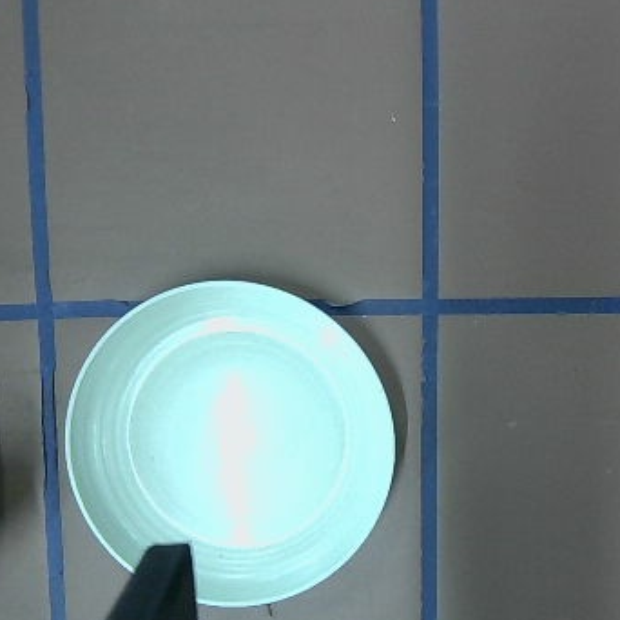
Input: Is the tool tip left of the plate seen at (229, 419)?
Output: No.
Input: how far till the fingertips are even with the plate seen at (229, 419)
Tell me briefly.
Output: 35.3 centimetres ahead.
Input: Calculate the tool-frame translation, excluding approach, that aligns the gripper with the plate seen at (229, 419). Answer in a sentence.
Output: Shift 11.6 centimetres left and 7.6 centimetres down.
